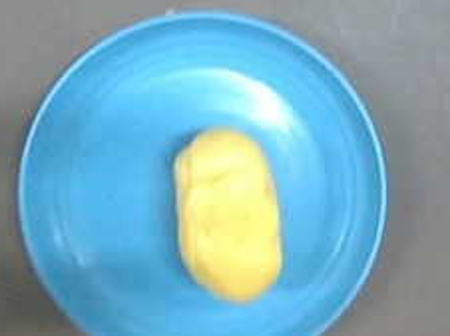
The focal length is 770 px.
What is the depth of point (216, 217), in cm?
38.3
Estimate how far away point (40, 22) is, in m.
0.423
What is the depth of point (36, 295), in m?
0.443
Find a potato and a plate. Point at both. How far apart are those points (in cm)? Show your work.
Potato: pixel (227, 213), depth ≈ 38.3 cm
Plate: pixel (94, 255), depth ≈ 43.0 cm
Offset in the image plane ≈ 8.1 cm
Depth offset = 43.0 - 38.3 = 4.7 cm
Total distance = √(offset in the image plane² + depth offset²) = √(8.1² + 4.7²) = 9.4 cm
